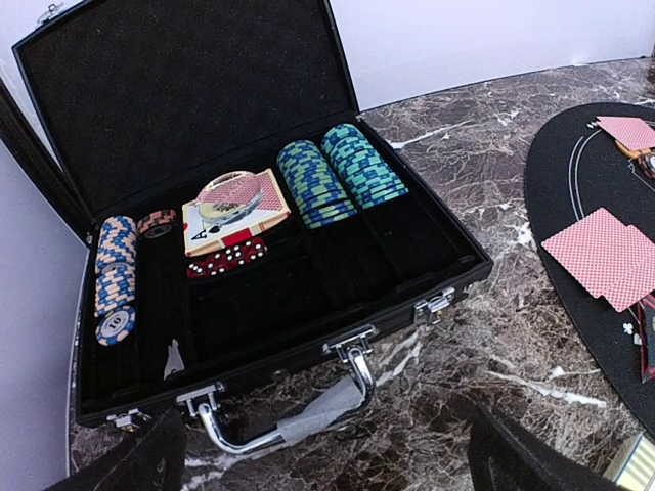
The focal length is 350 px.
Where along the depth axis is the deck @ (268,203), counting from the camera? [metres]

about 0.283 m

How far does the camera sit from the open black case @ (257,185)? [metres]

about 0.288 m

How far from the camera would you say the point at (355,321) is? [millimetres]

about 194 mm

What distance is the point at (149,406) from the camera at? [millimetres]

about 182 mm

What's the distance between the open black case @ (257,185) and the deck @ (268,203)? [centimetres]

about 1.9 cm

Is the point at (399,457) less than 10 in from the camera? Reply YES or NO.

YES

